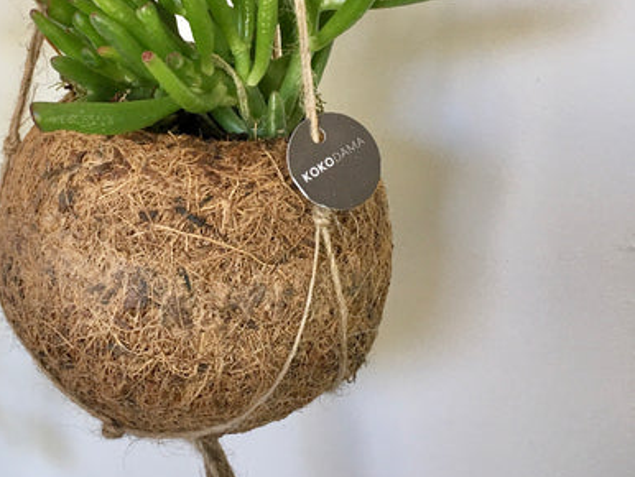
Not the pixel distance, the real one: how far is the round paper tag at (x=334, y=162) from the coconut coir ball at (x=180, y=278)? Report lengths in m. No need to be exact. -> Looks like 0.06 metres.
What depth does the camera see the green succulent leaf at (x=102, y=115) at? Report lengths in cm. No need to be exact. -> 46 centimetres from the camera.
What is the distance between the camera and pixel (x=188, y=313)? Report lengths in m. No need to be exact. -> 0.46 metres or so.
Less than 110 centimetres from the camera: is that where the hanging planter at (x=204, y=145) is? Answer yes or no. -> Yes.
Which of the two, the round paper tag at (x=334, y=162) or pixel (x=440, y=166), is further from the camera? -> Pixel (x=440, y=166) is the farther one.
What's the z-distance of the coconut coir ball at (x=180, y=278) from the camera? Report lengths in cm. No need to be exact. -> That's 46 centimetres.
